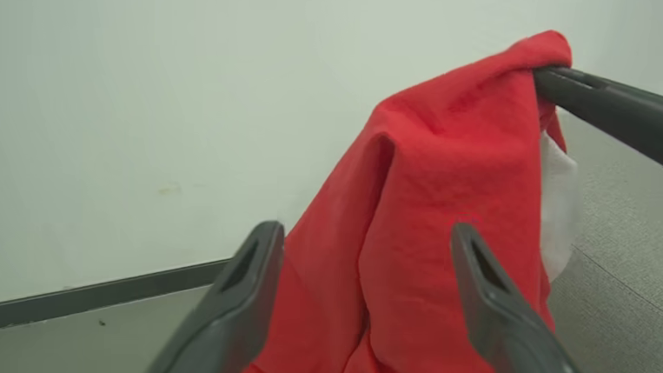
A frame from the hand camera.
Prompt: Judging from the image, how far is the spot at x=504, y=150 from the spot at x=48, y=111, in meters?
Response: Roughly 0.567 meters in a straight line.

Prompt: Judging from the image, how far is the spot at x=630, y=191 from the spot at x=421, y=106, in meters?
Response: Roughly 0.564 meters in a straight line.

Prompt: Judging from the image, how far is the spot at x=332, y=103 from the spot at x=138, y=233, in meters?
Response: Roughly 0.369 meters in a straight line.

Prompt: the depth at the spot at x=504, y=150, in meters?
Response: Estimated at 0.140 meters.

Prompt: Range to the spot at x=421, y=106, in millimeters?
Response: Its depth is about 151 millimeters.

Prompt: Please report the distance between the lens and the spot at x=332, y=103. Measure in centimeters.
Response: I'd say 69.8 centimeters.

